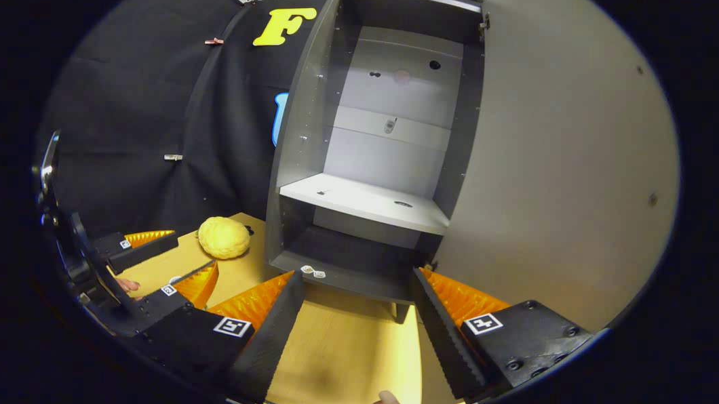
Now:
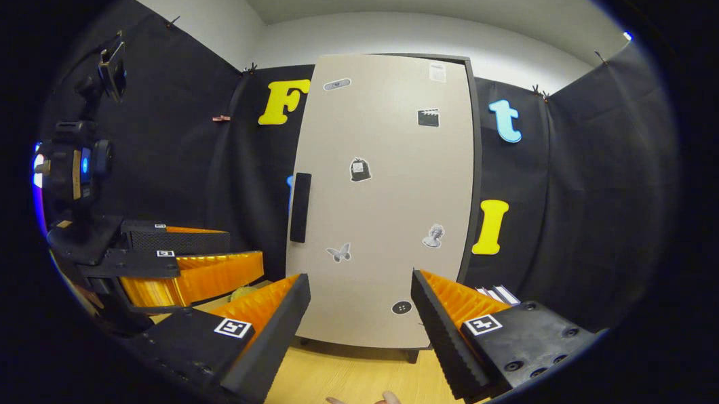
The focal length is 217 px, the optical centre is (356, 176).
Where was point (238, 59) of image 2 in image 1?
out of view
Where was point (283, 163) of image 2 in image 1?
[274, 81]
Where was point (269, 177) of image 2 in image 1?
[256, 93]
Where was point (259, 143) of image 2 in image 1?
[250, 62]
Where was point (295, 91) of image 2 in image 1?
[297, 17]
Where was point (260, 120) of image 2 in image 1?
[255, 41]
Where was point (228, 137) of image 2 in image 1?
[218, 58]
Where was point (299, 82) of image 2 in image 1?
[303, 10]
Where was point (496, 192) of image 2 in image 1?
hidden
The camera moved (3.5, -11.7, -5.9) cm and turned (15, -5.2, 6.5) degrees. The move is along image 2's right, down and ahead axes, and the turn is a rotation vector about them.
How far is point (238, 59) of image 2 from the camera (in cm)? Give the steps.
Match in image 1: out of view, so can't triangulate
Estimated depth ~ 134.7 cm
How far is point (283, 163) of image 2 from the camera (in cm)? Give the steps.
Match in image 1: (274, 81)
Lens distortion: too large to triangulate
Estimated depth ~ 101.7 cm
